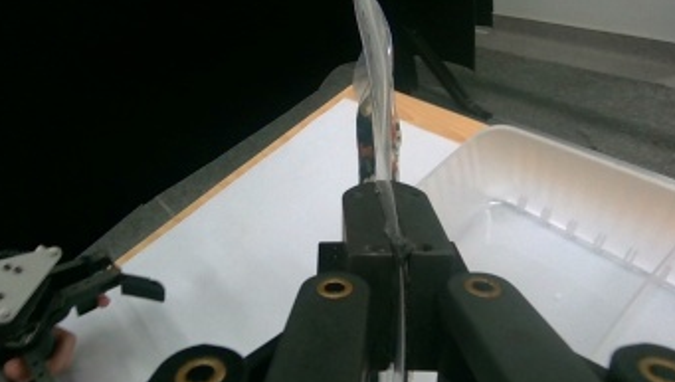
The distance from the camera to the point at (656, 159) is 1.191 m.
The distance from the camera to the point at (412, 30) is 1.519 m.
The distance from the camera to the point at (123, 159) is 1.241 m.
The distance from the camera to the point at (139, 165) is 1.283 m.
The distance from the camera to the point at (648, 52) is 1.464 m.
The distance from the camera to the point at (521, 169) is 0.394 m.
